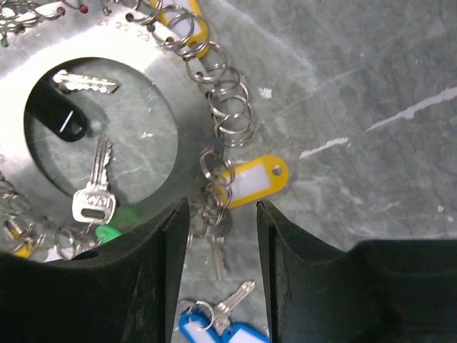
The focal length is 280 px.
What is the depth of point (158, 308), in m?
0.090
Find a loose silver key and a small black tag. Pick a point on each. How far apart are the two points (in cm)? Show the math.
Loose silver key: at (94, 193), depth ≈ 17.4 cm
Small black tag: at (61, 118), depth ≈ 15.4 cm
Offset in the image plane ≈ 4.4 cm
Depth offset = 17.4 - 15.4 = 2.0 cm
Distance = √(offset in the image plane² + depth offset²) = √(4.4² + 2.0²) = 4.8 cm
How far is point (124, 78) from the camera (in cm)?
16.0
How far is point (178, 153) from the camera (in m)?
0.170
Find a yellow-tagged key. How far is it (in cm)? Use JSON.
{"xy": [251, 176], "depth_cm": 16.7}
